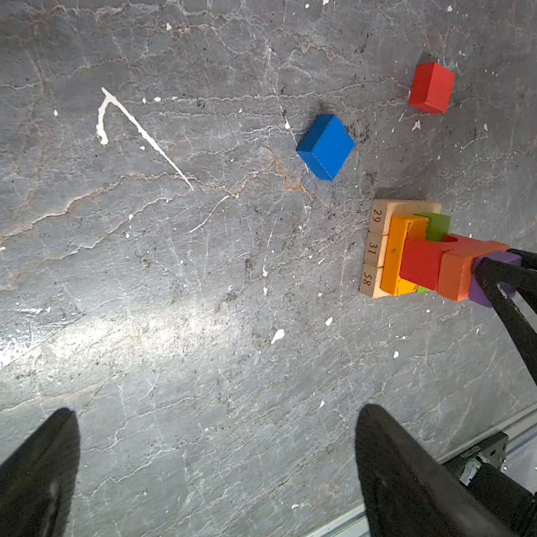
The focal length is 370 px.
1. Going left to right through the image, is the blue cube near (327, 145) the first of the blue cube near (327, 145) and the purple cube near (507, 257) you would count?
Yes
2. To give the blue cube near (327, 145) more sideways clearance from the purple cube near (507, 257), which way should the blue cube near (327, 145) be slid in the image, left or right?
Left
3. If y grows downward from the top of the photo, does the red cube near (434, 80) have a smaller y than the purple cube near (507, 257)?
Yes
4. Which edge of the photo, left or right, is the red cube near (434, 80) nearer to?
Right
